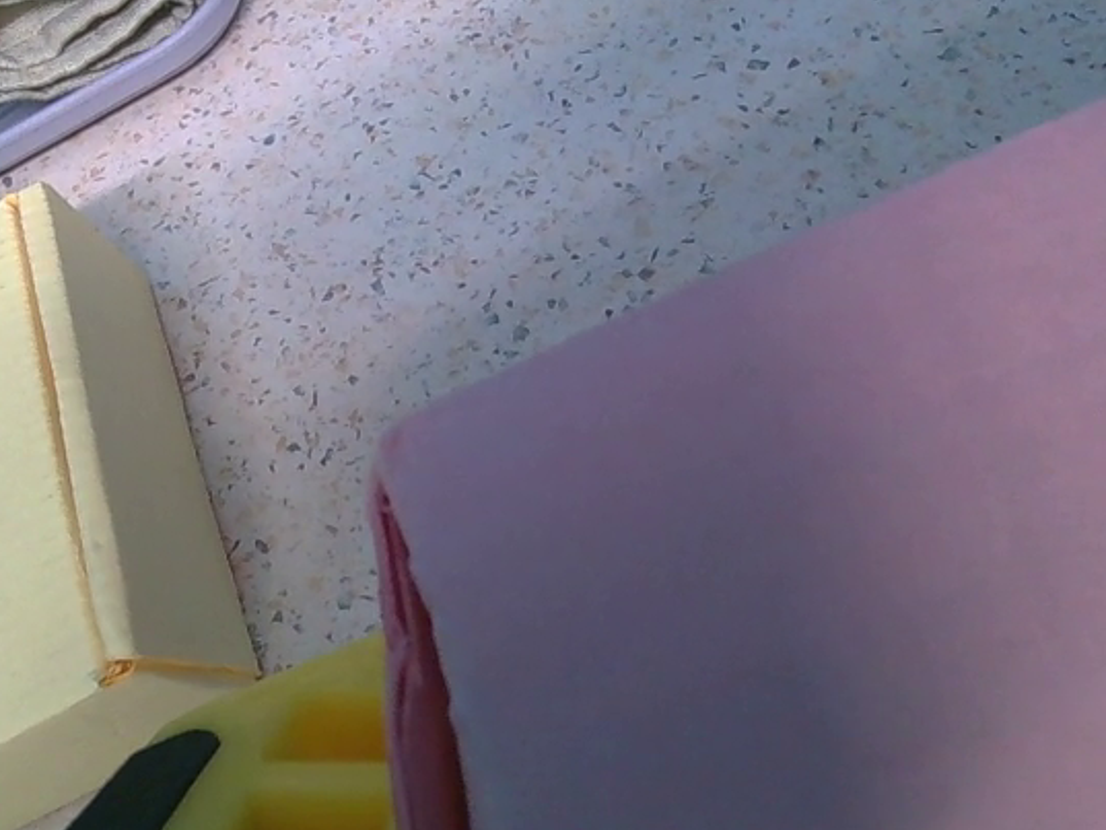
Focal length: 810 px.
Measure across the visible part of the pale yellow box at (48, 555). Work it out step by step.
Physical size ~ 11.7 cm
Opposite edges: (48, 192), (48, 810)
Size in pixels = 810 - 192 = 618 px
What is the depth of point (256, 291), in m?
0.189
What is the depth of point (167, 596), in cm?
13.2
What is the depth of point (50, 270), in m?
0.150
